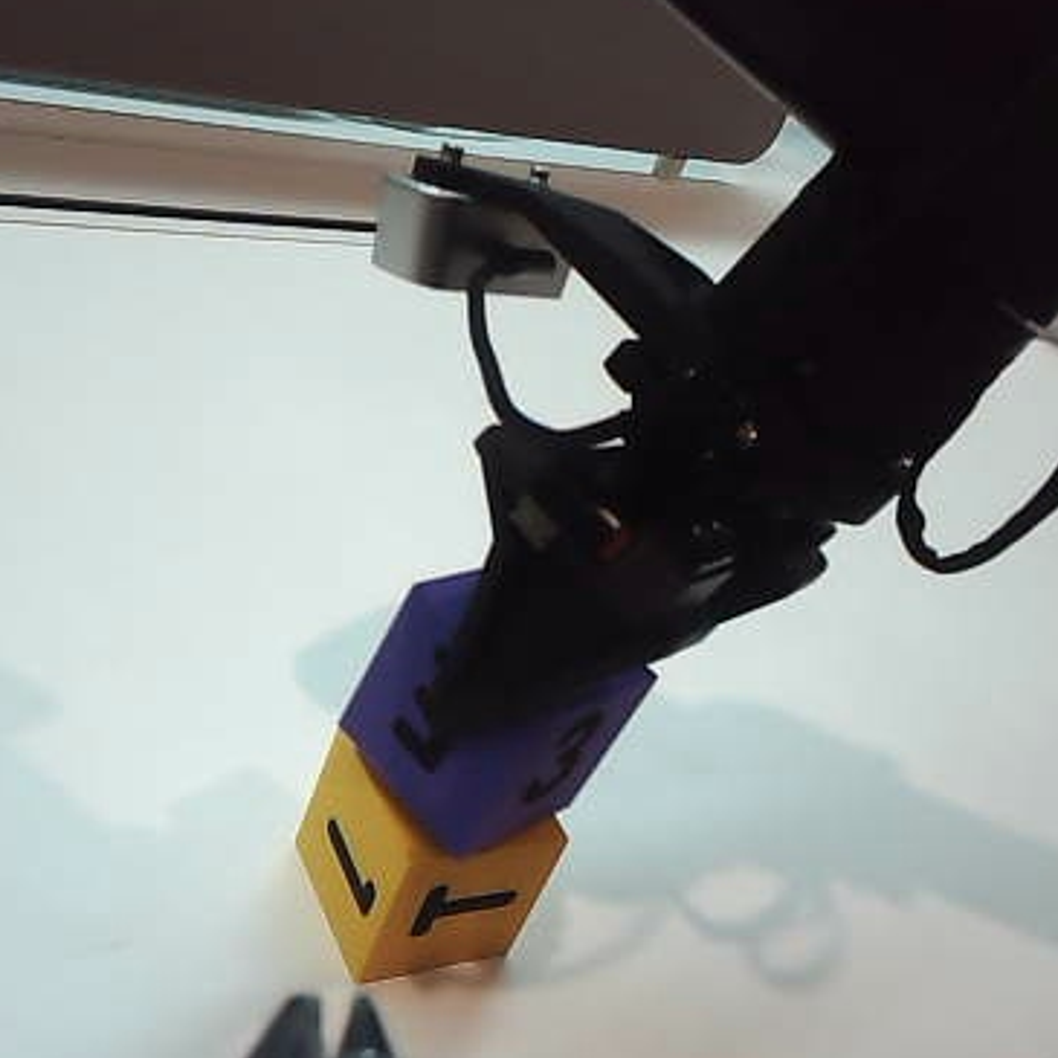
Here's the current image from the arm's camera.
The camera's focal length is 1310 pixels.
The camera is 30 centimetres above the table.
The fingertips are 22 centimetres off the table.
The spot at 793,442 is 19 centimetres above the table.
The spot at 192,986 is 0 centimetres above the table.
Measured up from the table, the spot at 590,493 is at 17 centimetres.
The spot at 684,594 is 16 centimetres above the table.
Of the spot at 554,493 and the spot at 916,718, the spot at 554,493 is higher.
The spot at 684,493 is 17 centimetres above the table.
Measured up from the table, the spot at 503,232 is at 19 centimetres.
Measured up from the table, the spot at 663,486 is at 17 centimetres.
